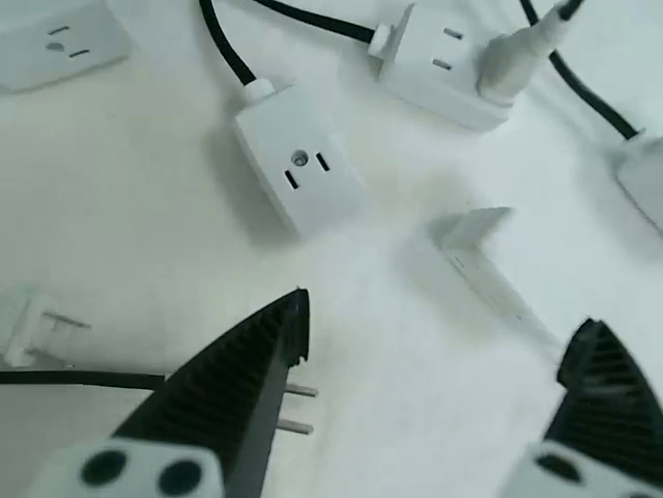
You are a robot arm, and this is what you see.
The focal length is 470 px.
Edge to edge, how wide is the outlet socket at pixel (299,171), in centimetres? Somewhere near 2.8 cm.
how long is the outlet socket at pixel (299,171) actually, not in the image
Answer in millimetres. I'd say 50 mm.
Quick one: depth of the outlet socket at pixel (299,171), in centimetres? It's roughly 15.8 cm from the lens.
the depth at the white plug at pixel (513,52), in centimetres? Its depth is about 15.4 cm.
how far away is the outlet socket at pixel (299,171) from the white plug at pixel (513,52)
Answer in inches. About 3.1 in apart.
